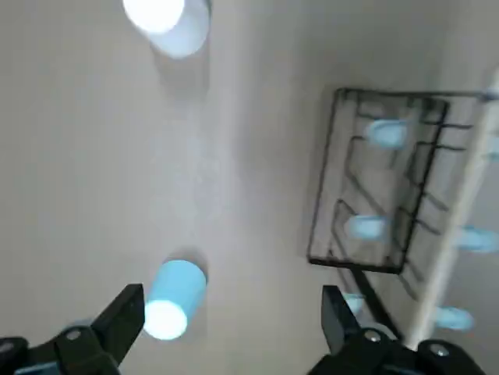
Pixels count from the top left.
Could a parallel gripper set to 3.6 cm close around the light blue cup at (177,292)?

nope

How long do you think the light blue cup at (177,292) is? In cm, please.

10.4

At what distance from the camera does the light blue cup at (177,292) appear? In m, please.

0.365

